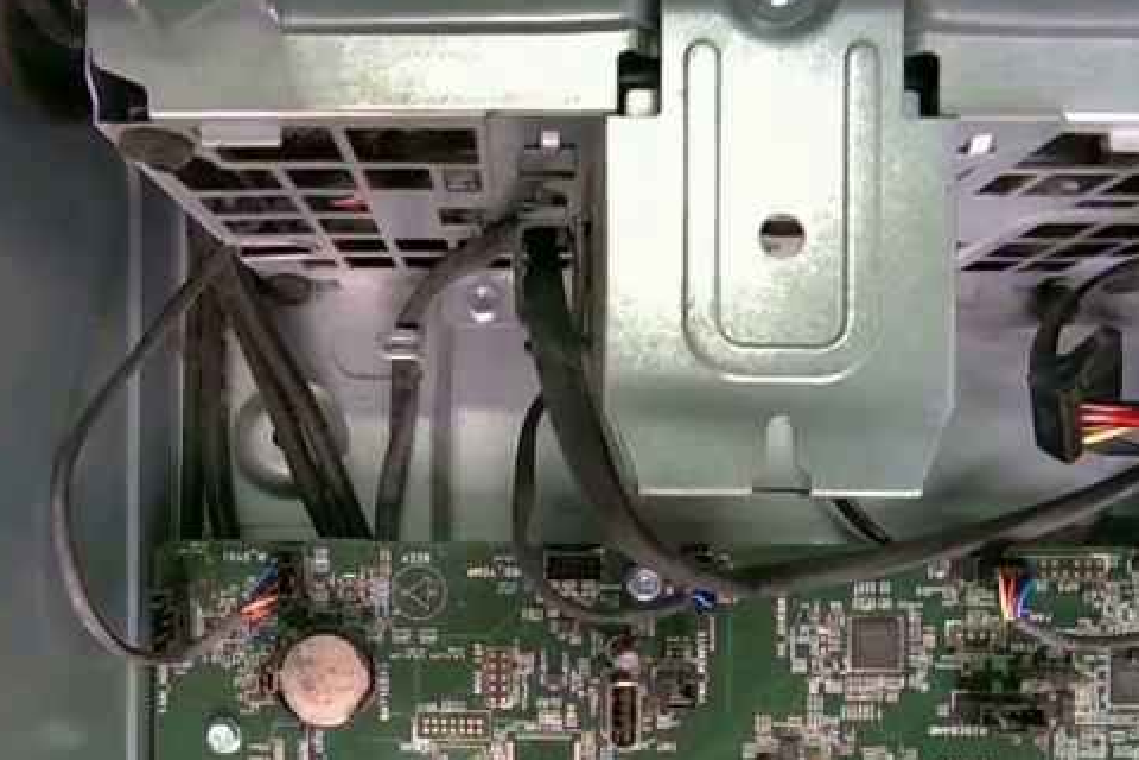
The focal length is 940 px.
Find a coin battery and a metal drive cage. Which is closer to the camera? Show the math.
Coin battery: pixel (321, 678), depth ≈ 20.5 cm
Metal drive cage: pixel (767, 245), depth ≈ 12.9 cm
Compare the depths: 12.9 < 20.5
Answer: metal drive cage
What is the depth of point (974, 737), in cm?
20.9
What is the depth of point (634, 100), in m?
0.131
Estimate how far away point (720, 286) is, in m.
0.128
